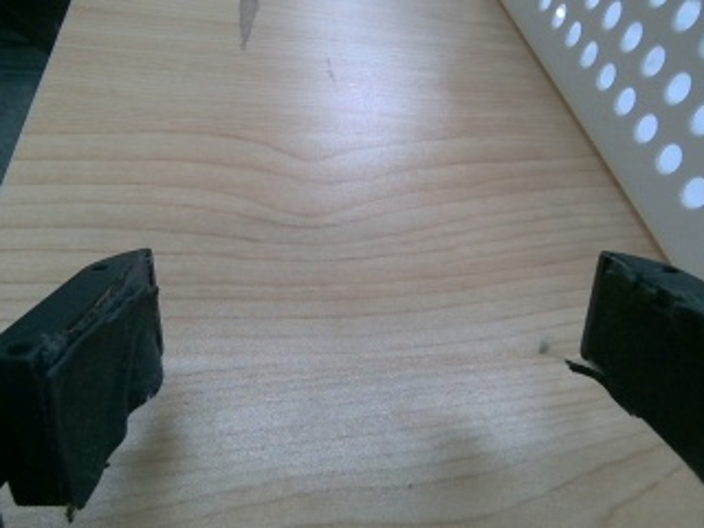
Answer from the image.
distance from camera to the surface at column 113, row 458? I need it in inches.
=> It's 3.9 in away.
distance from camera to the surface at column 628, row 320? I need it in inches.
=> It's 3.4 in away.
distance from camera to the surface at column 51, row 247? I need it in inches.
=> It's 4.9 in away.
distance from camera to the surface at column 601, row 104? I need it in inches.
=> It's 7.5 in away.
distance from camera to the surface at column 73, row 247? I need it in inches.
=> It's 5.0 in away.
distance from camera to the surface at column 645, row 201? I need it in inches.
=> It's 6.9 in away.
